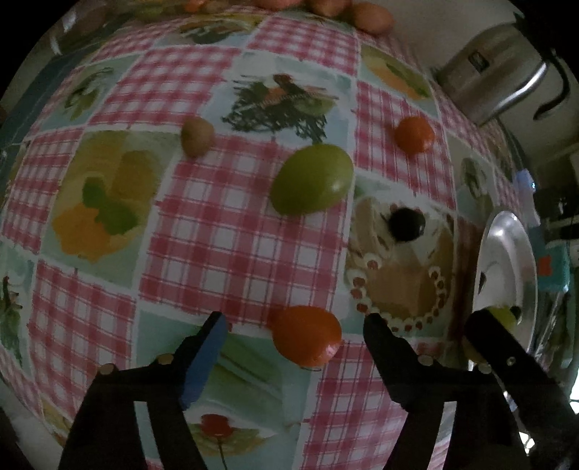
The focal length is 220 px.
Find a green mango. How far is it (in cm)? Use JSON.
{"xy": [314, 178], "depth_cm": 11.3}
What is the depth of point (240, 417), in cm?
11.1
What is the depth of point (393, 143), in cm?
16.9
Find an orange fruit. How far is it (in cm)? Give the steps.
Location: (306, 333)
Edge pixels: (272, 336), (341, 336)
Span in the image = 341 - 272 = 69 px
Physical span ≈ 3.5 cm
Depth = focal length × physical span / span in the image = 220 × 3.5 / 69 = 11.2 cm
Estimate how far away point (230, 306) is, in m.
0.12
